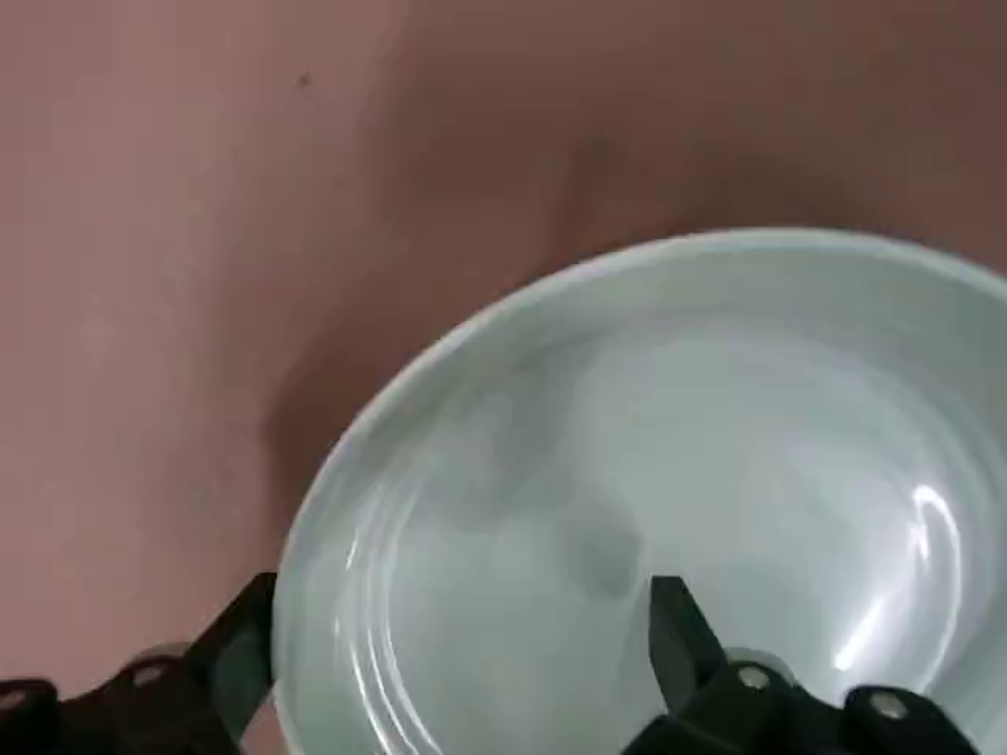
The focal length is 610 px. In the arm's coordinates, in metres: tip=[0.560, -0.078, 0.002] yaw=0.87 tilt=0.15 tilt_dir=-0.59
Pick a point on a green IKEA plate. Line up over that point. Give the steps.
Green IKEA plate: at (661, 521)
Where the gripper would land: (473, 584)
Offset right in the picture ≈ 0.046 m
Offset up in the picture ≈ 0.020 m
Picture right, in the arm's axes = (cos(yaw), sin(yaw)) = (cos(0.87), sin(0.87)) = (0.645, 0.764)
Picture up, in the arm's axes = (-sin(yaw), cos(yaw)) = (-0.764, 0.645)
Move = offset right × picture right + offset up × picture up = 0.046 × (0.645, 0.764) + 0.020 × (-0.764, 0.645) = (0.014, 0.048) m
New position = tip + move = (0.560, -0.078) + (0.014, 0.048) = (0.574, -0.030) m
Length of the move = √(0.014² + 0.048²) = 0.050 m
Lined up to begin with (within 0.02 m)? 0.050 ≥ 0.02, so no
